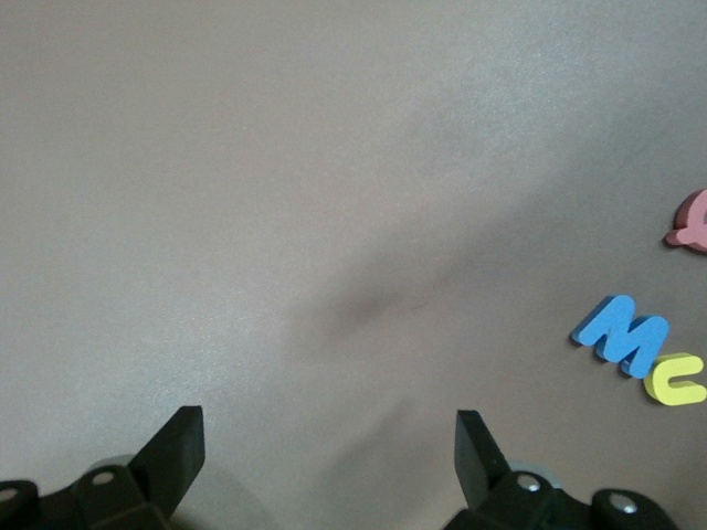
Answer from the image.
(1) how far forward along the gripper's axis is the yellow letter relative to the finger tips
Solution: 44 mm
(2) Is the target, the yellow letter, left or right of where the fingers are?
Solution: right
